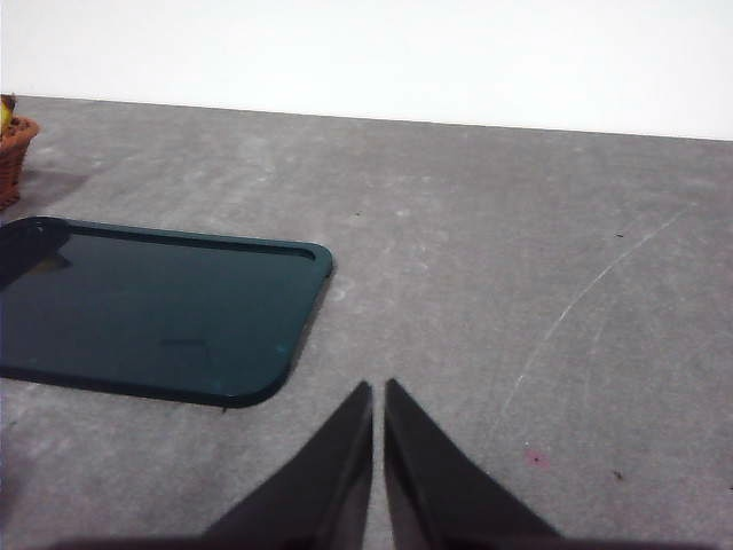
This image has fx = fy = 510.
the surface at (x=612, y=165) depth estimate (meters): 0.575
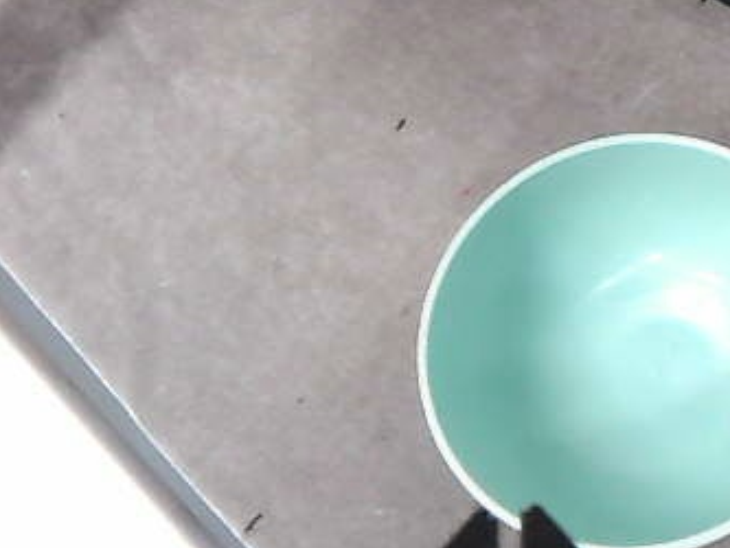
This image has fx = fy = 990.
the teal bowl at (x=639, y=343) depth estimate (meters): 0.314
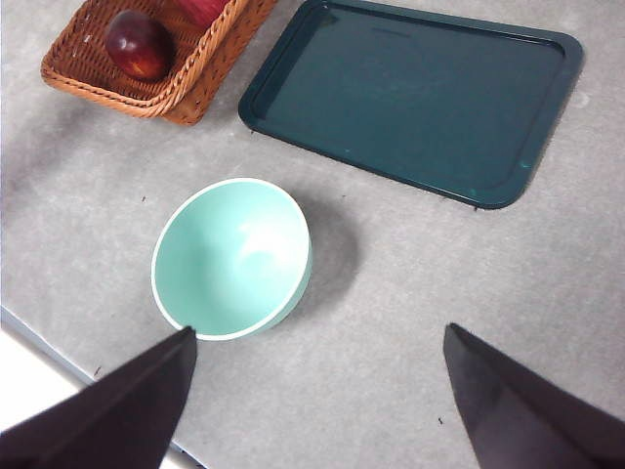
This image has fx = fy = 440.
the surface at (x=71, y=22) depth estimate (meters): 0.455
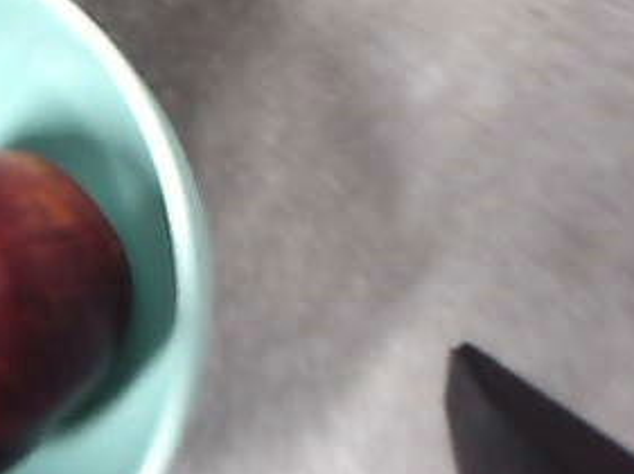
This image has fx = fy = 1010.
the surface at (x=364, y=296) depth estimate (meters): 0.197
